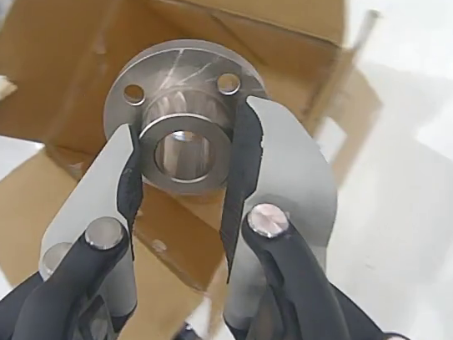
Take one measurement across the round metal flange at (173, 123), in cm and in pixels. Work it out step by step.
Physical span ≈ 5.0 cm
Edges: (147, 180), (211, 43)
Span in pixels = √((211 - 147)² + (180 - 43)²) = 151 px
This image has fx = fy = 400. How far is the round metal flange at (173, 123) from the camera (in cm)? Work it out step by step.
Depth = focal length · physical span / span in pixels = 400 · 5.0 / 151 = 13.2 cm
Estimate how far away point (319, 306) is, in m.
0.070
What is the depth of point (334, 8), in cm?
28.9
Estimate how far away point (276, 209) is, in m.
0.085
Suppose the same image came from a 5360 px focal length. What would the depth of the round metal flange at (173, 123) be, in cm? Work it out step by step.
Depth = focal length · physical span / span in pixels = 5360 · 5.0 / 151 = 177.5 cm
